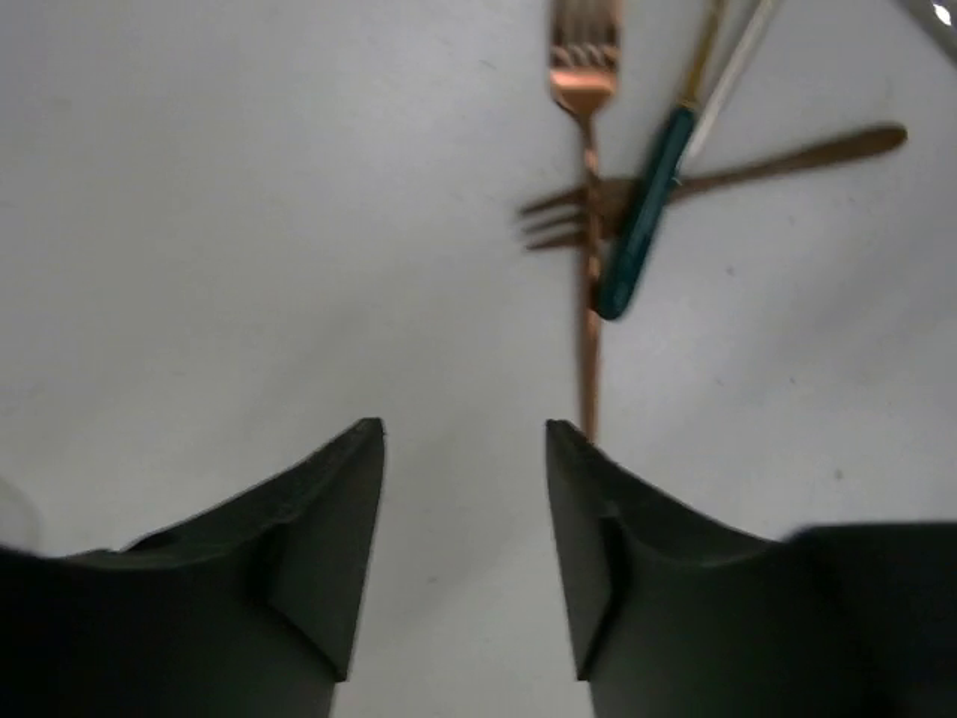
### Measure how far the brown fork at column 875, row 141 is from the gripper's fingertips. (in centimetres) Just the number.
21.8

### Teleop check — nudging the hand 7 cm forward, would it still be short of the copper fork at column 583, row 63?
yep

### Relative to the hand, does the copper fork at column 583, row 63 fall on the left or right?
right

